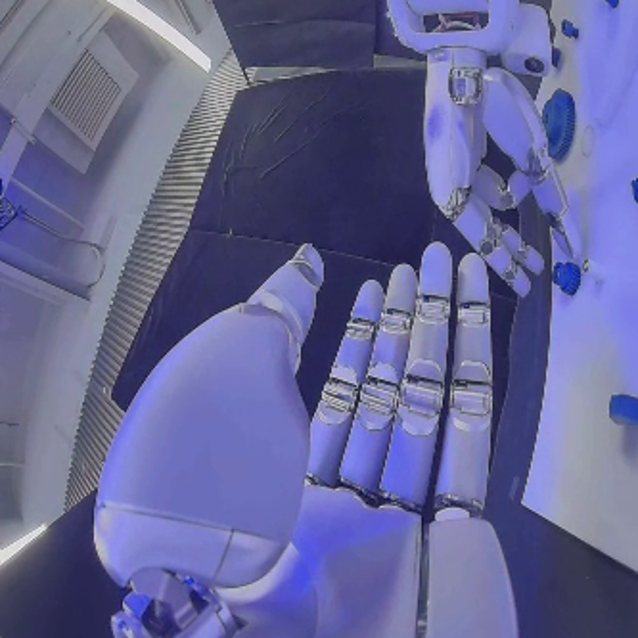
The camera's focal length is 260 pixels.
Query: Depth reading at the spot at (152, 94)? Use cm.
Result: 132.3 centimeters.
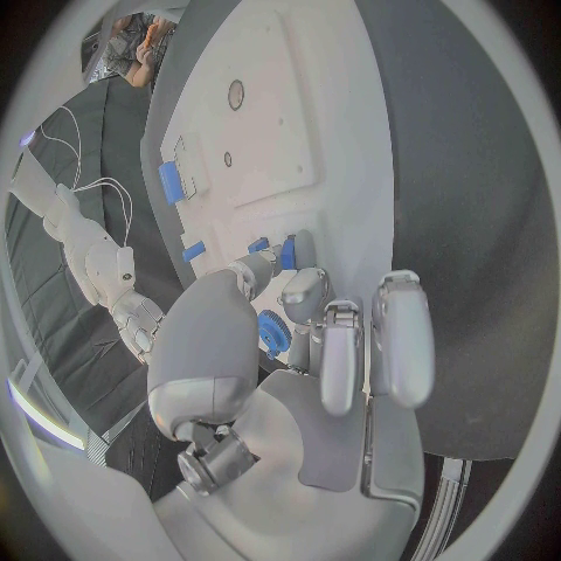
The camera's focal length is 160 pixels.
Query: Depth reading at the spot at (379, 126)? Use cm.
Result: 6.5 centimeters.
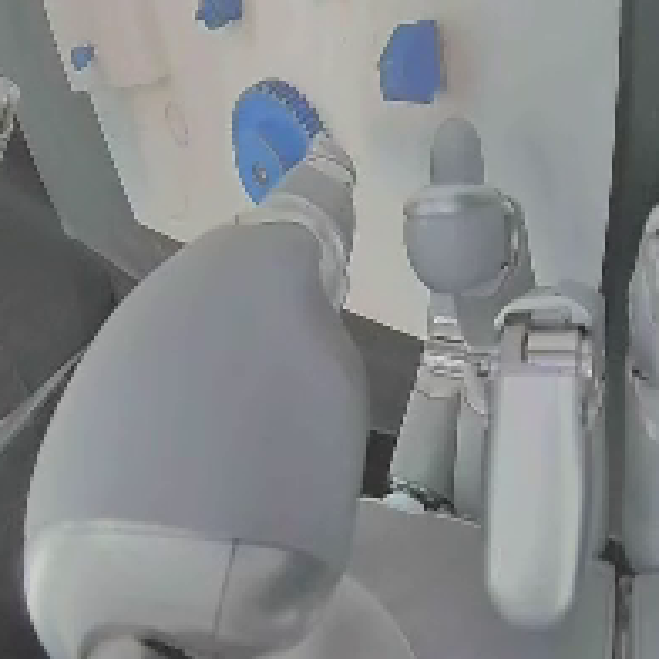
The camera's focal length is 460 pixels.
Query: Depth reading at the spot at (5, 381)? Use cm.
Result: 112.7 centimeters.
